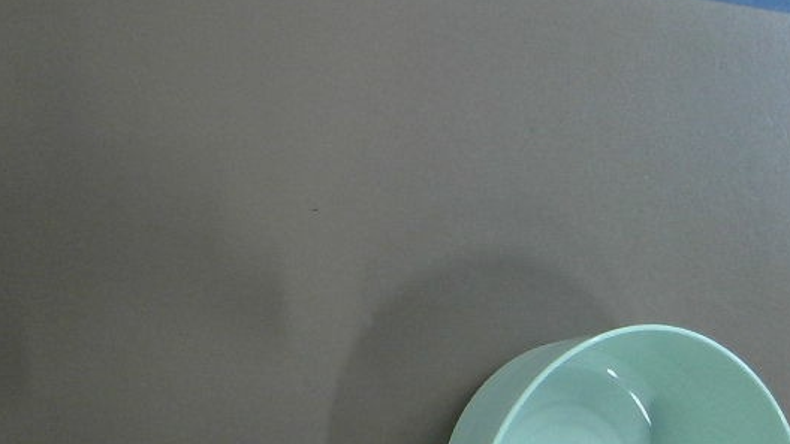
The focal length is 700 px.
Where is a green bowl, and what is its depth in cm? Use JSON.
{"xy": [644, 416], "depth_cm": 24.2}
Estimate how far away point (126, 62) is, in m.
0.213
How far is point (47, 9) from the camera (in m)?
0.208
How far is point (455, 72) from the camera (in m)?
0.246
